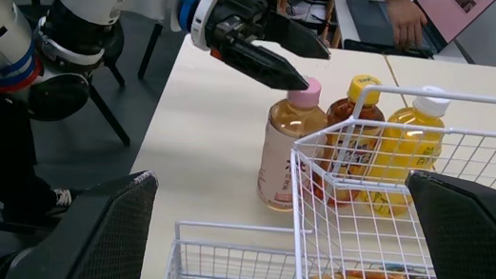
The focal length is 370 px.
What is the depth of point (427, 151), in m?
0.375
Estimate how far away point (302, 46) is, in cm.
39.3
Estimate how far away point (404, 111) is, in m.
0.392
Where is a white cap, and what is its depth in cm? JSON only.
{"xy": [431, 107], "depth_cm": 36.6}
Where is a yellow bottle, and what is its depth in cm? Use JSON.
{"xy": [406, 149], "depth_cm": 38.0}
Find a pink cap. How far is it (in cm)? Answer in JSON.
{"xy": [305, 98], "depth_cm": 34.7}
